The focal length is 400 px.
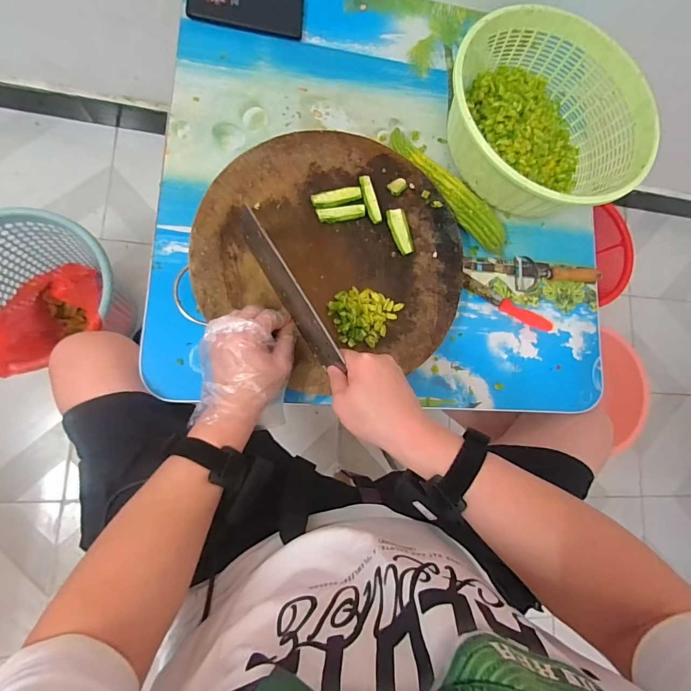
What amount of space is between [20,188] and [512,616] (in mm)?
1264

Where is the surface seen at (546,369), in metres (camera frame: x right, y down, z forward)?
(0.304, 0.035, 0.595)

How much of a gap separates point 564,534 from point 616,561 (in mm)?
35

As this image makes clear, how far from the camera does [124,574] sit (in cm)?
30.4

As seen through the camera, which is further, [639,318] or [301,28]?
[639,318]

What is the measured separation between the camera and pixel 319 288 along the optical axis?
19.56 inches

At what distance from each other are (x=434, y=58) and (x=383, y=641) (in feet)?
2.437

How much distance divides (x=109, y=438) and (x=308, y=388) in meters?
0.227

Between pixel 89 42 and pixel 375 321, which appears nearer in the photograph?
pixel 375 321

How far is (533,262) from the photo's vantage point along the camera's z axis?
0.588 meters

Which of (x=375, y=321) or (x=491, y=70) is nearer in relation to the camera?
(x=375, y=321)

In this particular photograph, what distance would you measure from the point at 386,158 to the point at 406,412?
1.182ft

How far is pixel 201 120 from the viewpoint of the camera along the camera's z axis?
0.542 m

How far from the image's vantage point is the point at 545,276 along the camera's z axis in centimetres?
59.3

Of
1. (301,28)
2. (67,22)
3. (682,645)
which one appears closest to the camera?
(682,645)

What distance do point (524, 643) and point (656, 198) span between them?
1.365m

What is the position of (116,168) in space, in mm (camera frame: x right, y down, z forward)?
(-556, -430, 966)

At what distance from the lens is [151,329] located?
503 millimetres

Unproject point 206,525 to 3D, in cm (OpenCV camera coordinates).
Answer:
(-12.7, 16.3, 37.2)

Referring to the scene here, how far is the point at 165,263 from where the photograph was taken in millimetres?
514

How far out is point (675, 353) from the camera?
108.6 cm

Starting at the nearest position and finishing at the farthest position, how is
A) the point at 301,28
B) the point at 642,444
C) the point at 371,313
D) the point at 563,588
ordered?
the point at 563,588
the point at 371,313
the point at 301,28
the point at 642,444

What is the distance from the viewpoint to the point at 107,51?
818 millimetres
